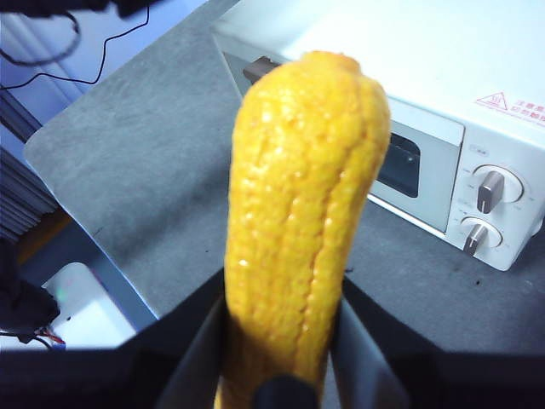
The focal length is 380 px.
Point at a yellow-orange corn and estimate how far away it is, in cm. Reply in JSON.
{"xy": [303, 212], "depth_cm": 8.6}
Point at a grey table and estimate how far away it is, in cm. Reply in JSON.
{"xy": [145, 161], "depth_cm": 63.5}
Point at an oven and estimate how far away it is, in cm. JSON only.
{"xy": [444, 52], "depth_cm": 31.1}
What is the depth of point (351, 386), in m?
0.098
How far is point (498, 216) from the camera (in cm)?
31.7
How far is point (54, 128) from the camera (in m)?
0.755
